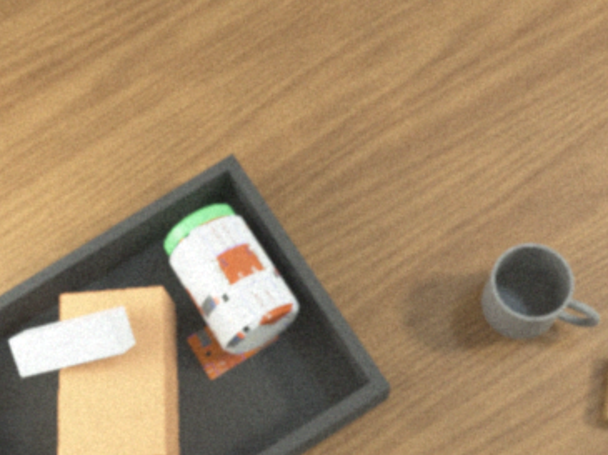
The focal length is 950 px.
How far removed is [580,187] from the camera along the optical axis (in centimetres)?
106.3

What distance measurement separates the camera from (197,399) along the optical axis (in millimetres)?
1004

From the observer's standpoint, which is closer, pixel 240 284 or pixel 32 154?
pixel 240 284

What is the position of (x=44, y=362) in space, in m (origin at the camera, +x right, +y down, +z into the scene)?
(-0.261, 0.135, 0.935)

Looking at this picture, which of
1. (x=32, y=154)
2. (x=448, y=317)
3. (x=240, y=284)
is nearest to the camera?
(x=240, y=284)

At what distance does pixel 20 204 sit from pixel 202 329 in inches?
10.59

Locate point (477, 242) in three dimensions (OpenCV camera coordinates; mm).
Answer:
(189, 17, 1049)

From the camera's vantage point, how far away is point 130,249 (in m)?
1.039

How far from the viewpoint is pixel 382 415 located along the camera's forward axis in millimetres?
990

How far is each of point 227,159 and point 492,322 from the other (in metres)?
0.330

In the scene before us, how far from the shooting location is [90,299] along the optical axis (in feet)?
3.182

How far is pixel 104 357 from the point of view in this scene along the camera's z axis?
0.922m

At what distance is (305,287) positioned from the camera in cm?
98.2

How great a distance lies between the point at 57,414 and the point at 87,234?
0.208 meters

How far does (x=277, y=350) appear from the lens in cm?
101.7

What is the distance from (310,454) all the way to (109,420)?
0.212 m
